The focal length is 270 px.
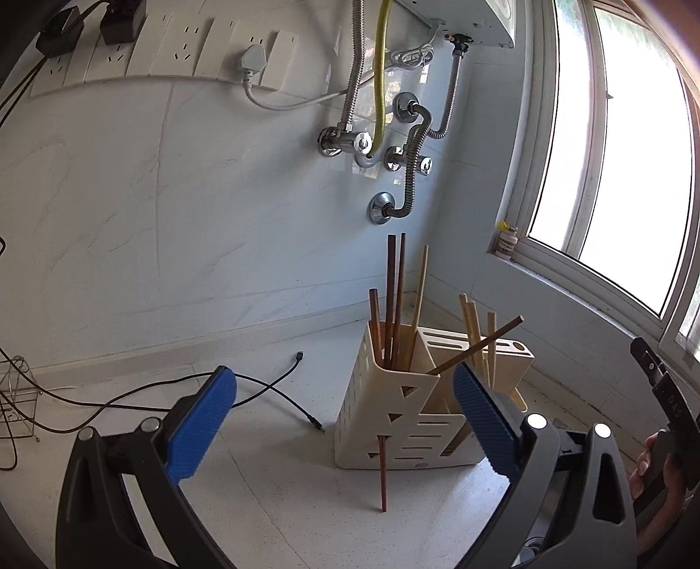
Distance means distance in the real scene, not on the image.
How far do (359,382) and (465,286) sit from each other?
0.46 metres

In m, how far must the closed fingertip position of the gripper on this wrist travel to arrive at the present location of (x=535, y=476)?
0.10

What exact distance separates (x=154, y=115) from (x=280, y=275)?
30.4cm

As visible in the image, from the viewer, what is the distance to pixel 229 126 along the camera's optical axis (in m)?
0.26

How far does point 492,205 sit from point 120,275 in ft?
2.26

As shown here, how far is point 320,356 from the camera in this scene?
45.8 cm

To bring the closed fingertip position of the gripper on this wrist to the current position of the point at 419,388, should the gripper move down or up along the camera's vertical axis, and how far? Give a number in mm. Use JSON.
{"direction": "down", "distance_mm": 45}

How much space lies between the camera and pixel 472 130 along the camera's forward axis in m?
0.50

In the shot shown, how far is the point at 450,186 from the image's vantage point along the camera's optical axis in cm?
58.1

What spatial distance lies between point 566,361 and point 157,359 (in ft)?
2.50

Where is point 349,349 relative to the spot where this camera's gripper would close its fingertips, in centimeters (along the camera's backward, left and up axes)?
(-36.3, -0.6, -6.8)

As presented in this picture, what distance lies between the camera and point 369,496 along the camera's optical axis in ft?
0.80

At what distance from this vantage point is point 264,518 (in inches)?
7.71

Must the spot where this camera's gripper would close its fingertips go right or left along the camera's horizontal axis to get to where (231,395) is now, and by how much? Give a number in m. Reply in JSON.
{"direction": "left", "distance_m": 0.048}

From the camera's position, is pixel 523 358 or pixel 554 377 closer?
pixel 523 358

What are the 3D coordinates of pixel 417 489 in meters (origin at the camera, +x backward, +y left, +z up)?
(-0.257, -0.087, -0.239)

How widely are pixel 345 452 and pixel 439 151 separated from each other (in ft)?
1.94

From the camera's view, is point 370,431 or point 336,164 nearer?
point 370,431

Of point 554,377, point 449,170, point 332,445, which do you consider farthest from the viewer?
point 449,170

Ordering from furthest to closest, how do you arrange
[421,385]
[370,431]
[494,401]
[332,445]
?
[332,445], [370,431], [421,385], [494,401]

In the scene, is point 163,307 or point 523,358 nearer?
point 523,358

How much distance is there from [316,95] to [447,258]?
47.7cm

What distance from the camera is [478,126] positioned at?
19.21 inches

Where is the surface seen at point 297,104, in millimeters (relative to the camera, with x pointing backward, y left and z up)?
(-278, 62, 241)

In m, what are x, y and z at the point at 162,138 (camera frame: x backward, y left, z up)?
(-0.211, 0.207, 0.175)

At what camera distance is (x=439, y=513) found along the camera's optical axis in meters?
0.22

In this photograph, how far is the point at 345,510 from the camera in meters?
0.22
